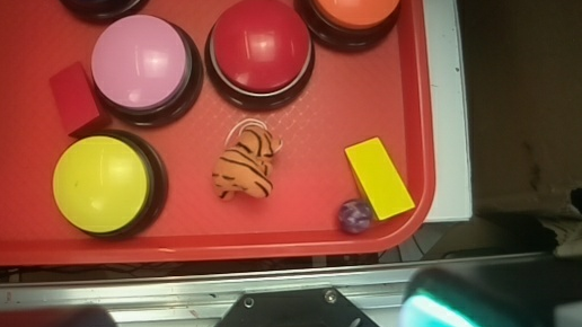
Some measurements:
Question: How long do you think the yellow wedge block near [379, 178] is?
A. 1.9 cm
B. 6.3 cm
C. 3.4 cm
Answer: B.

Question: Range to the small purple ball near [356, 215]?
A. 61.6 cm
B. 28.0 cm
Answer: B.

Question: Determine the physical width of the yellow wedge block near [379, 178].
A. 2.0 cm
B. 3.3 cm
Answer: B.

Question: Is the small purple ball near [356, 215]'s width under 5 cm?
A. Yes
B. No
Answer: A.

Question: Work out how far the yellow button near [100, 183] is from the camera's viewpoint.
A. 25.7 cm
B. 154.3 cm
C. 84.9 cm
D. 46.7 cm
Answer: A.

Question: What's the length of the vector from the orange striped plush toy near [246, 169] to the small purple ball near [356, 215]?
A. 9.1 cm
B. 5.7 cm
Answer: A.

